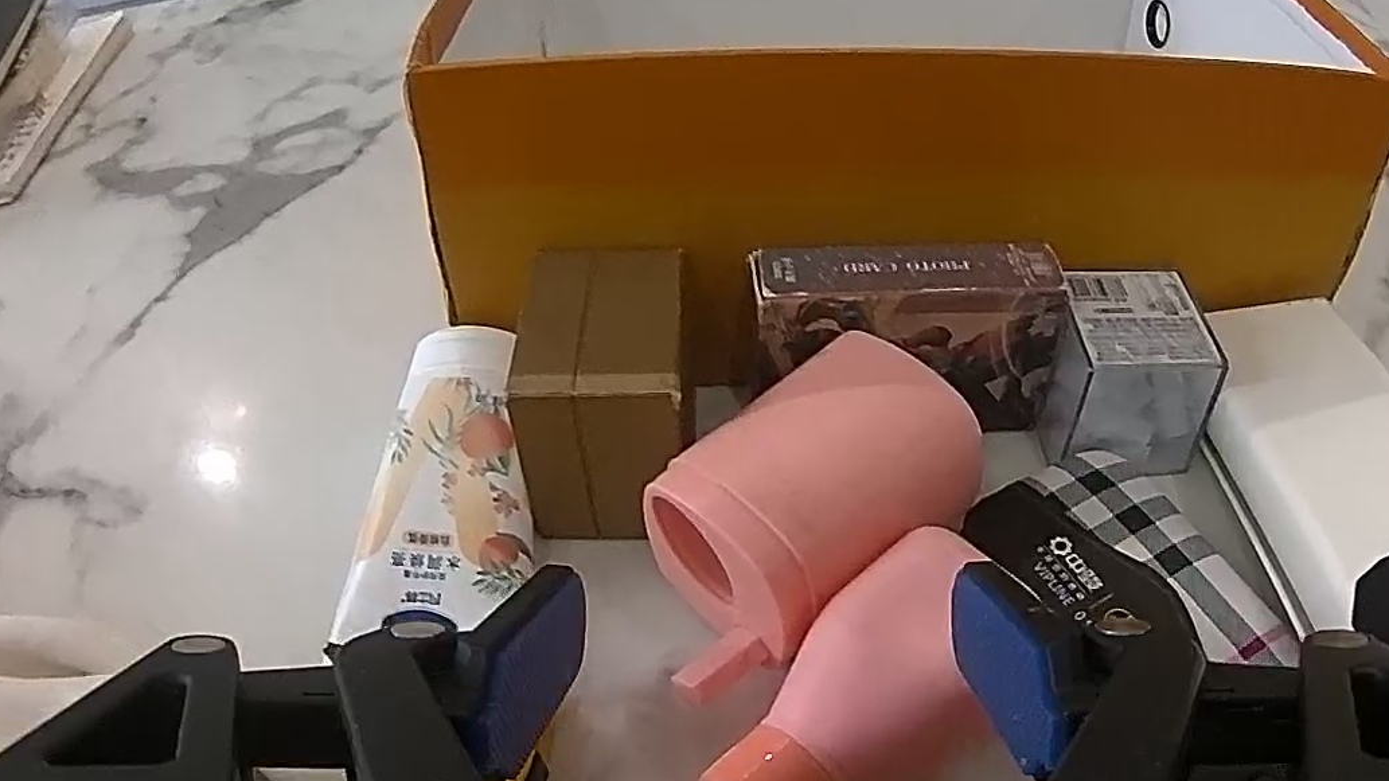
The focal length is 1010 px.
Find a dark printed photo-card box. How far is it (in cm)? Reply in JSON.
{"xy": [917, 309], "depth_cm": 27.1}
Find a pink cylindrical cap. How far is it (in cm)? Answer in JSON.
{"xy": [815, 477], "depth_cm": 22.6}
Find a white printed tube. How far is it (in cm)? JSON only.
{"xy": [441, 489], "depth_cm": 26.2}
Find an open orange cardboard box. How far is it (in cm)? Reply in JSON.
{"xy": [897, 163], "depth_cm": 26.7}
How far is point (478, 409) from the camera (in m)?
0.279
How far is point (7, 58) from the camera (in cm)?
43.9
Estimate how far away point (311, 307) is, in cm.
34.9
